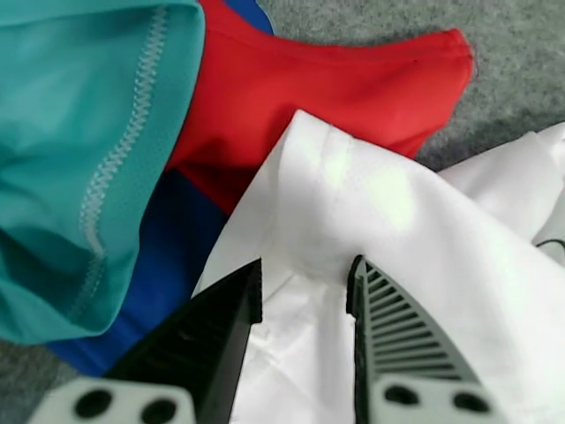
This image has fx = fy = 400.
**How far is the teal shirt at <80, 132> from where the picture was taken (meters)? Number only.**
0.122

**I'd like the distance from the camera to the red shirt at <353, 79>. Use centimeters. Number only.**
14.2

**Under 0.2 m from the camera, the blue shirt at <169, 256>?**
yes

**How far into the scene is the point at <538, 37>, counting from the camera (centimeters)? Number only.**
18.2

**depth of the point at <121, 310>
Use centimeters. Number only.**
14.4

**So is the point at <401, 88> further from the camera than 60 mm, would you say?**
yes

